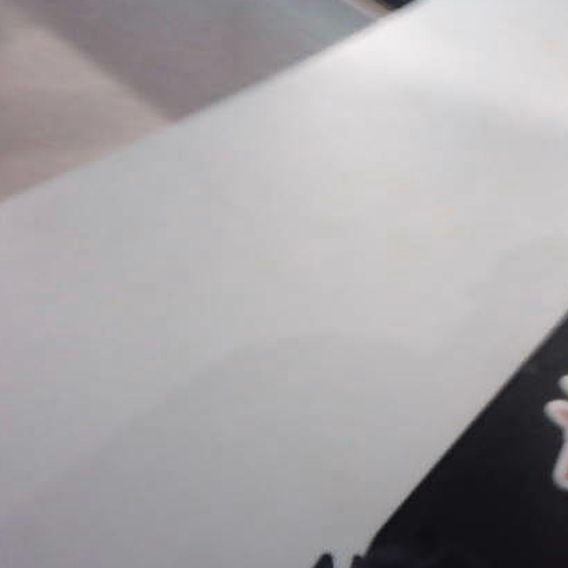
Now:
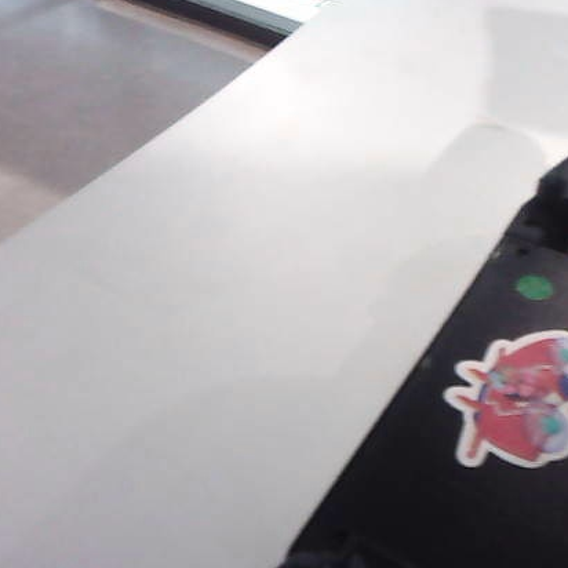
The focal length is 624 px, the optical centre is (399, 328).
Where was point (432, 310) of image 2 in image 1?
[533, 307]
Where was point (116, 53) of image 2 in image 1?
out of view
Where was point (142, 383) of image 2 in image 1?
[233, 322]
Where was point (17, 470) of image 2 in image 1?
[100, 384]
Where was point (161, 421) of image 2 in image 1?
[246, 364]
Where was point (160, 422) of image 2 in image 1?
[245, 365]
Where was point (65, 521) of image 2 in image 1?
[139, 446]
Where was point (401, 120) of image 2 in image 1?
[531, 98]
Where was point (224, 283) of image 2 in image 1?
[326, 235]
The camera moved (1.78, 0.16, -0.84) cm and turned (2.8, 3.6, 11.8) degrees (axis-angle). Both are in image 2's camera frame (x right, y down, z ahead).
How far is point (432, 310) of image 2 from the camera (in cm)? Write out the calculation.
Same point in image 1: (533, 307)
Lens distortion: small
Corrected for the turn = (533, 307) rotated by (-2.8, -3.6, -11.8) degrees = (489, 315)
Disparity in x = 489 − 432 = 57 px
Pixels from centre = 489 − 399 = 90 px
Depth = (focal length × move right − pixels from centre × move ahead) / disparity = (624 × 1.78 − 90 × (-0.84)) / 57 = (1110.72 − (-75.6)) / 57 = 1186.32 / 57 = 20.8 cm
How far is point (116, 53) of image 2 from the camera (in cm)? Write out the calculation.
Same point in image 1: out of view, so can't triangulate
Estimated depth ≈ 158.8 cm
